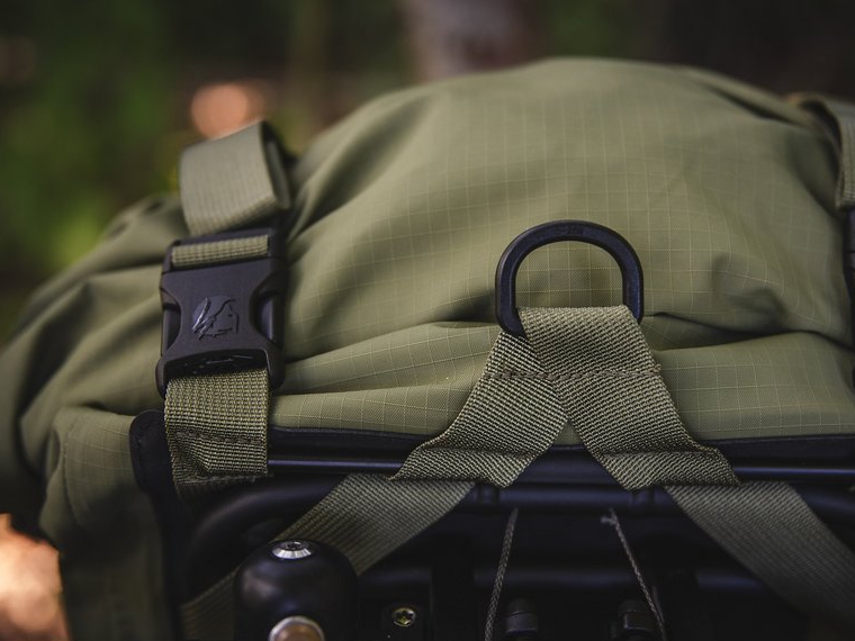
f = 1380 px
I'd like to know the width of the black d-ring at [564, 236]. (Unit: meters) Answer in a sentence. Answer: To grasp the black d-ring at [564, 236], the gripper must open about 0.034 m.
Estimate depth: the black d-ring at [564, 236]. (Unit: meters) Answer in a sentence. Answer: The black d-ring at [564, 236] lies at roughly 0.325 m from the camera.
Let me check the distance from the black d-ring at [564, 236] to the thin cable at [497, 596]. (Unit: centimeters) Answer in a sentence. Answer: The actual distance between the black d-ring at [564, 236] and the thin cable at [497, 596] is close to 8.9 cm.
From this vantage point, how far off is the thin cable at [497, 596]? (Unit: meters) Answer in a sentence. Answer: Along the camera's viewing axis, the thin cable at [497, 596] is 0.336 m out.
